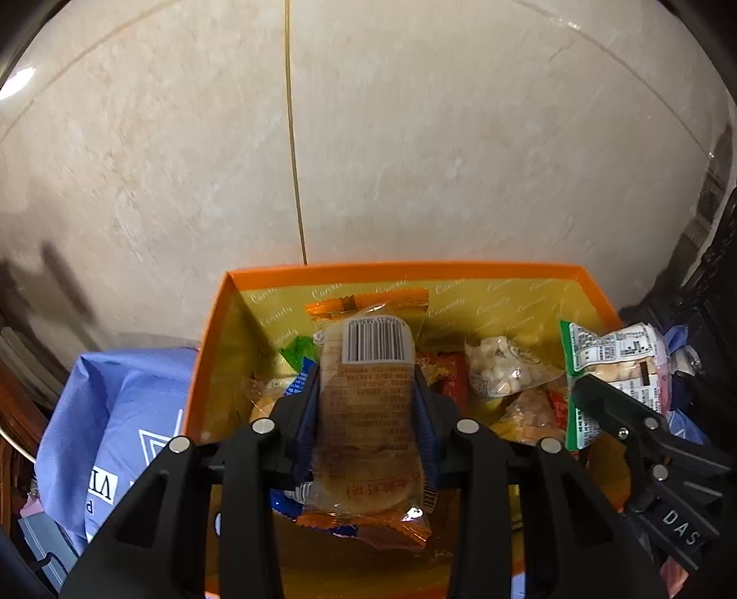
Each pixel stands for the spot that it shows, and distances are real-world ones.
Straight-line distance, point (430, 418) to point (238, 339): 17.4 cm.
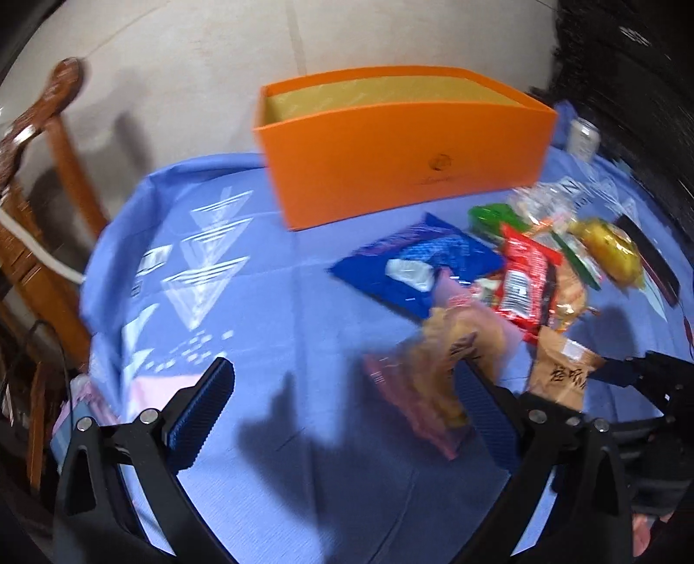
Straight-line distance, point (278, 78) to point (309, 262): 29.3 cm.
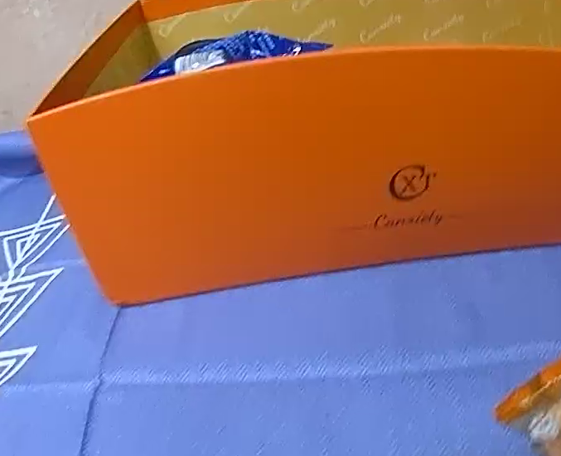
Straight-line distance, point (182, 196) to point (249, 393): 9.0 cm.
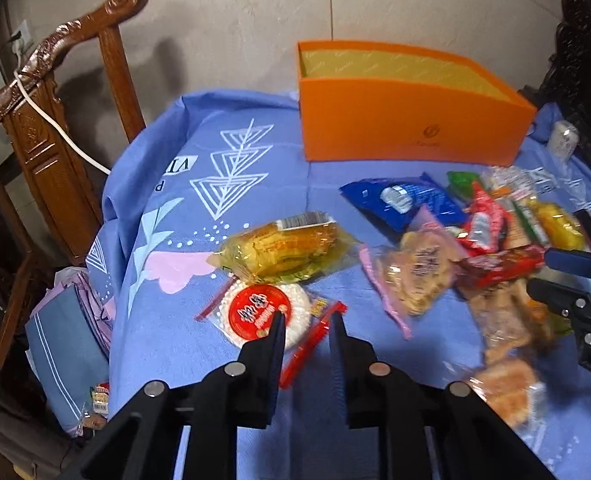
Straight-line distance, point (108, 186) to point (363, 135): 35.8 cm.
